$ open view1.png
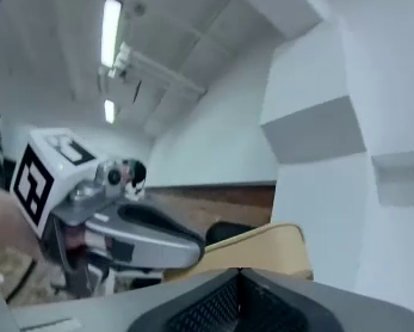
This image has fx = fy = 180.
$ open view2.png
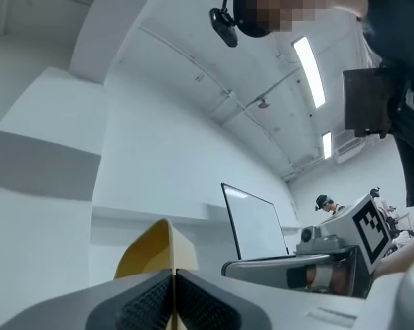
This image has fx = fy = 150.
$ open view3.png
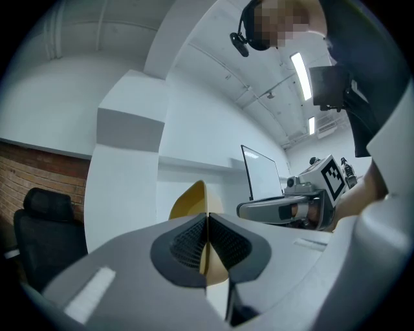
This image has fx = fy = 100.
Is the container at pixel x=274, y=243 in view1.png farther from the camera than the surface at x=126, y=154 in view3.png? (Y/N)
N
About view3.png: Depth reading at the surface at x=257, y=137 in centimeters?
211.5 centimeters
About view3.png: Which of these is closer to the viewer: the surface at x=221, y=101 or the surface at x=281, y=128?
the surface at x=221, y=101
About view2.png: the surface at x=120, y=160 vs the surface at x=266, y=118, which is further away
the surface at x=266, y=118
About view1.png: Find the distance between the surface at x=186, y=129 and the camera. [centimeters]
274.8 centimeters
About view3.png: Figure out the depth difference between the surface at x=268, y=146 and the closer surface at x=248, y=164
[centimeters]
140.6 centimeters
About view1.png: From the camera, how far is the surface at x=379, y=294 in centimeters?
36.8 centimeters
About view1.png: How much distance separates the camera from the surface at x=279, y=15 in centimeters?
73.2 centimeters
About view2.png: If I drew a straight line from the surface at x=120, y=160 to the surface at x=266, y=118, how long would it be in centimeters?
258.5 centimeters
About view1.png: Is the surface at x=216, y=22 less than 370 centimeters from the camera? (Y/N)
Y
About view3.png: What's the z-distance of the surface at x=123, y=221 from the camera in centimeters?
36.6 centimeters
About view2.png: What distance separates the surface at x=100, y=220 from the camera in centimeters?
61.1 centimeters
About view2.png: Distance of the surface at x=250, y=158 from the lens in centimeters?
299.3 centimeters
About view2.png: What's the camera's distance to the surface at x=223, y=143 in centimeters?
223.6 centimeters
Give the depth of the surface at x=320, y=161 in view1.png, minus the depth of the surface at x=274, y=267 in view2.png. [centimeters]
50.8 centimeters
